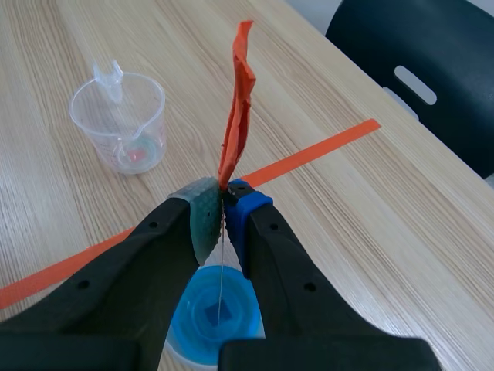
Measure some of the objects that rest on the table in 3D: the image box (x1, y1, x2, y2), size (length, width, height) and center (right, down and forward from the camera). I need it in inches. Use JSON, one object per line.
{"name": "clear plastic cup", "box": [69, 61, 166, 174], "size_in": [3.7, 3.7, 3.5], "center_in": [-5.3, -2.5, 13.5]}

